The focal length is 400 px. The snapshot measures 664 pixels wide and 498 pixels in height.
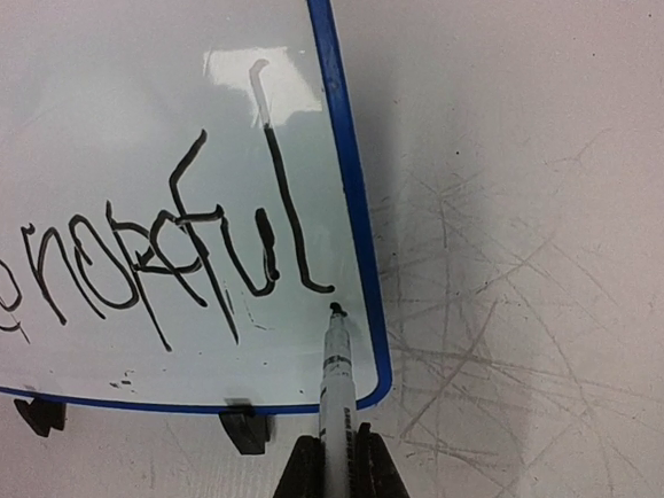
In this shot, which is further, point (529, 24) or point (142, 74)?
point (529, 24)

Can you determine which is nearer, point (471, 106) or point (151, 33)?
point (151, 33)

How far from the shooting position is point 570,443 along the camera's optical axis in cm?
16.0

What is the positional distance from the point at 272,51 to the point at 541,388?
0.19 metres

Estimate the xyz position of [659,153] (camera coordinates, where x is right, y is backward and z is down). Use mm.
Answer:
(242, -217, -72)

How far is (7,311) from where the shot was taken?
16.0 cm

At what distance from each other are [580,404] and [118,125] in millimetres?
238

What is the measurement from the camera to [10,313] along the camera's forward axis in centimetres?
16.0

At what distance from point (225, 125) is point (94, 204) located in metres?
0.06

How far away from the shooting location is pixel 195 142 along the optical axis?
110 millimetres

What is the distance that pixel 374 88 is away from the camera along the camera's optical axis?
282 mm

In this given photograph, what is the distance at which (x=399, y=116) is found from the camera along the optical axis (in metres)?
0.27

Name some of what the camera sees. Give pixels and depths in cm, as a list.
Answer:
- black-tipped marker [335, 379]: 10.6 cm

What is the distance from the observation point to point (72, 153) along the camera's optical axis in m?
0.11

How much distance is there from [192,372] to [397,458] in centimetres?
10.7

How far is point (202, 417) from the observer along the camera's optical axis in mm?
201

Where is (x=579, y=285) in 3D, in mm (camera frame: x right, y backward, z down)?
(140, -194, 20)

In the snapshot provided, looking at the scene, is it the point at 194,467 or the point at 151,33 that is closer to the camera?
the point at 151,33
